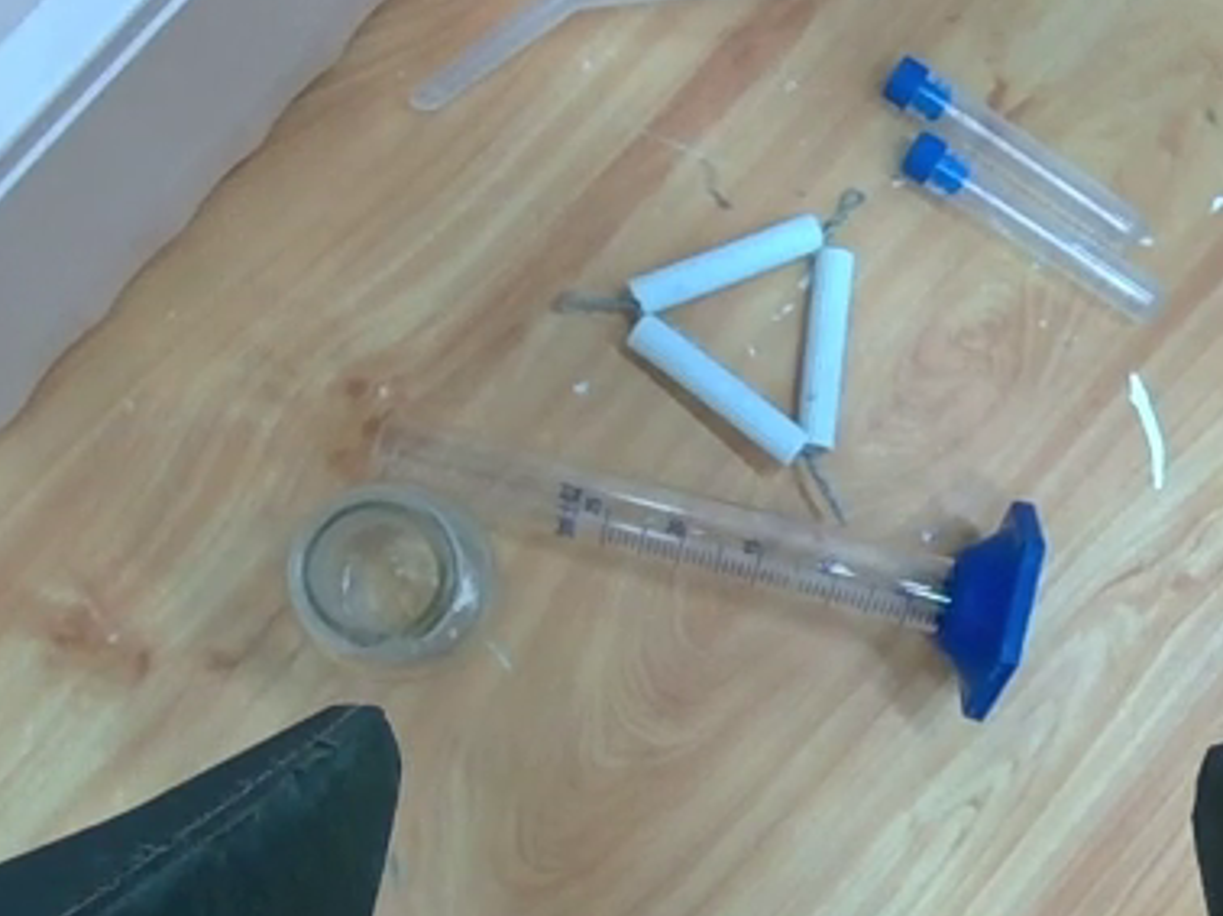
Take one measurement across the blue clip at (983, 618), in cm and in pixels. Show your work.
Real size ≈ 5.1 cm
Endpoints: (965, 714), (1004, 518)
Apparent size = sqrt((1004 - 965)^2 + (714 - 518)^2) = 200 px
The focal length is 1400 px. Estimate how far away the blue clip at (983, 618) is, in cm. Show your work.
Depth = focal length * real size / apparent size = 1400 * 5.1 / 200 = 35.7 cm
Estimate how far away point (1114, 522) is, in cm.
39.8
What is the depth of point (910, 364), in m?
0.391
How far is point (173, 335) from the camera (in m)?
0.358
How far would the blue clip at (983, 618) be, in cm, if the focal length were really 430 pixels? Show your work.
Depth = focal length * real size / apparent size = 430 * 5.1 / 200 = 11.0 cm
